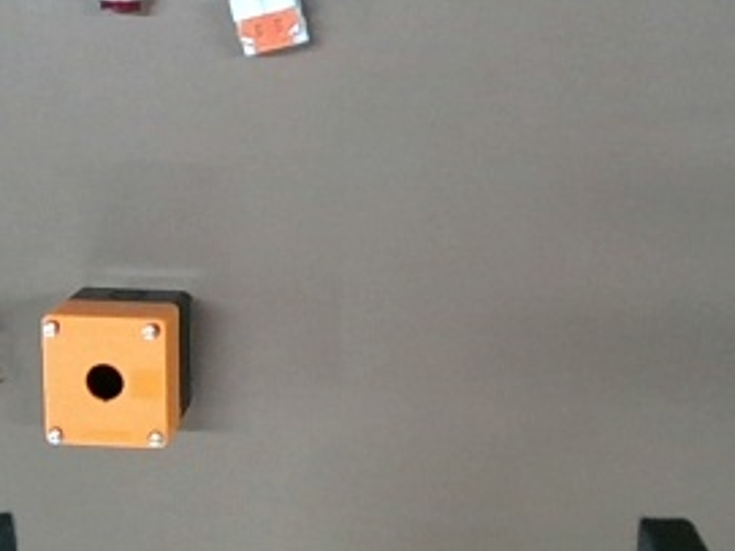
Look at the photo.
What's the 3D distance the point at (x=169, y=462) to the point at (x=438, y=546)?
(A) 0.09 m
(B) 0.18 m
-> B
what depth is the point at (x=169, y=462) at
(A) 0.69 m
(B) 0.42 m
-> A
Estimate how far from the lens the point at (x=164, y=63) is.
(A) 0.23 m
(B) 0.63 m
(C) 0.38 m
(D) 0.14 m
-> B
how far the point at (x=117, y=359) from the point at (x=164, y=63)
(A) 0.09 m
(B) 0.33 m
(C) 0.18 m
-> C
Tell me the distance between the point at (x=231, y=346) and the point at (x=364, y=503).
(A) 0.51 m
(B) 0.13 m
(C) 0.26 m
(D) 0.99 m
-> B
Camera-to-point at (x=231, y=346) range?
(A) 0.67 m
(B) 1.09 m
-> A
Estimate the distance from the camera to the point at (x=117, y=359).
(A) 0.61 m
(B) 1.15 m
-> A
